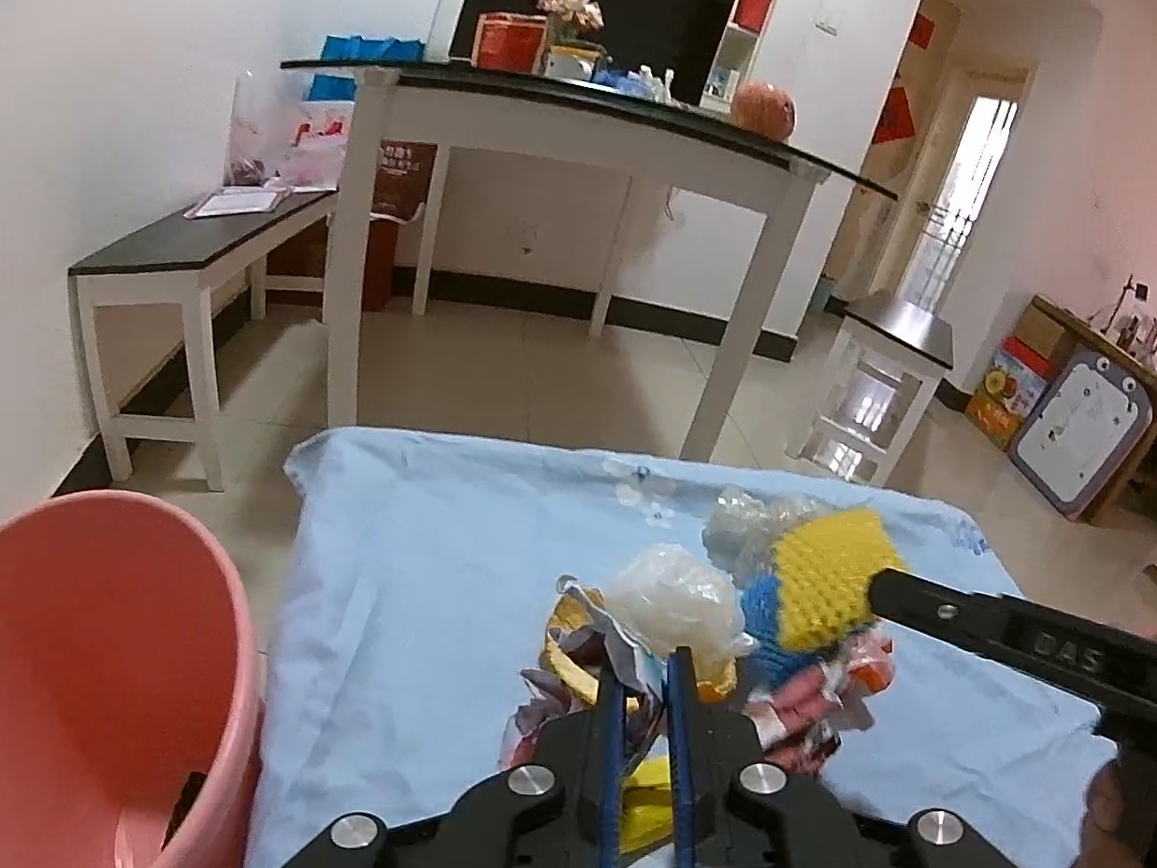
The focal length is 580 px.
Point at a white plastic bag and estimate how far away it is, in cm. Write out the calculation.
Location: (671, 598)
Edge pixels: (633, 560), (736, 657)
Apparent size = √((736 - 633)² + (657 - 560)²) = 141 px
True size ≈ 6.5 cm
Distance = focal length · true size / apparent size = 580 · 6.5 / 141 = 26.7 cm
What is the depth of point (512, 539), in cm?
31.5
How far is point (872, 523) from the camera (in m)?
0.255
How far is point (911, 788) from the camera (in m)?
0.251
